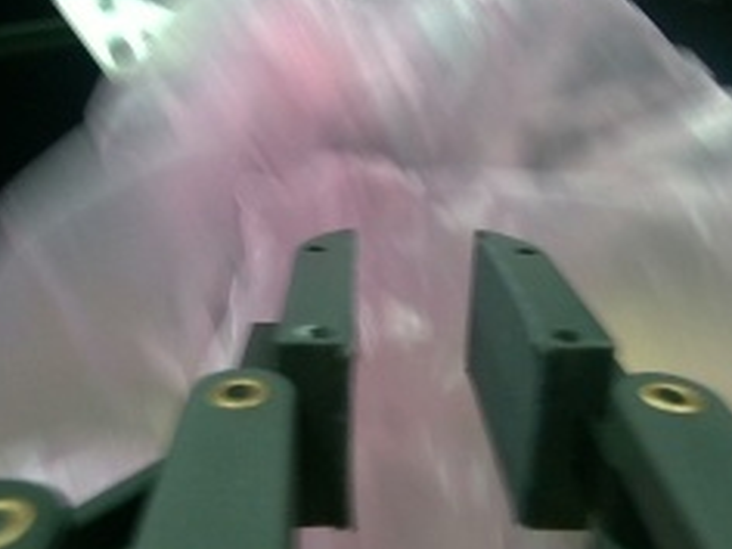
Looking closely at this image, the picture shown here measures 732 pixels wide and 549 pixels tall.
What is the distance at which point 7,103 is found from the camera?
2.738ft

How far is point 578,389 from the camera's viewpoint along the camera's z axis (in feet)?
0.27

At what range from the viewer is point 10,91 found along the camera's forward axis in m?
0.83

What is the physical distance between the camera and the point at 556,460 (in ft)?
0.28

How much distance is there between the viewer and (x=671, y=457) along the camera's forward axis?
0.07 m

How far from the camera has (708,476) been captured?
6.3 cm

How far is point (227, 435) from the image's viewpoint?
6.7 centimetres

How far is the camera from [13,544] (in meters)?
0.06

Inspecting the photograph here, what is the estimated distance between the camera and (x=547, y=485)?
0.280ft
